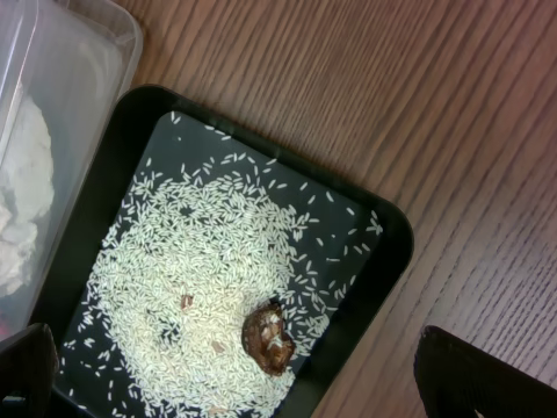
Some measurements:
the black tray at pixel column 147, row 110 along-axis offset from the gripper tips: 178 millimetres
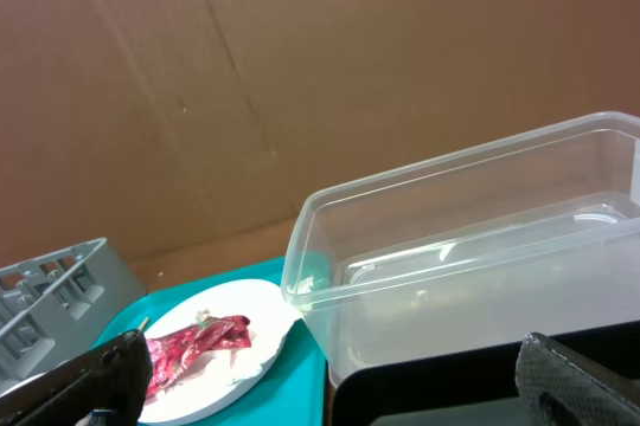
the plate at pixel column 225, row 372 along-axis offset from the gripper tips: 190 millimetres
